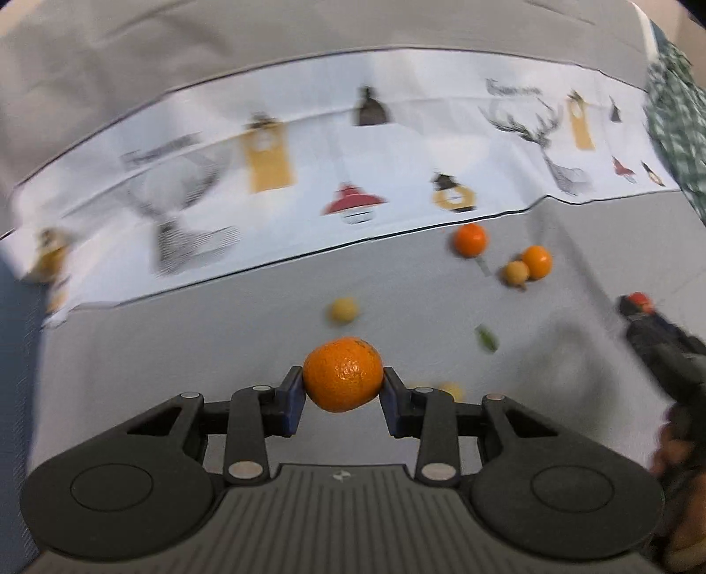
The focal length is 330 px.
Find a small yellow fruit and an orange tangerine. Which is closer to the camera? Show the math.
Small yellow fruit: pixel (343, 310), depth ≈ 31.9 cm
Orange tangerine: pixel (343, 373), depth ≈ 12.3 cm
Depths: 12.3 < 31.9
Answer: orange tangerine
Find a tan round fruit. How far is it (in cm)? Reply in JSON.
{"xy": [515, 273], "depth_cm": 33.5}
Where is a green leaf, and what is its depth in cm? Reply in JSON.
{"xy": [486, 338], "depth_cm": 30.6}
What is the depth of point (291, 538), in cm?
4.2
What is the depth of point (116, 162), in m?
0.367
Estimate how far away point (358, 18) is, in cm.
35.1
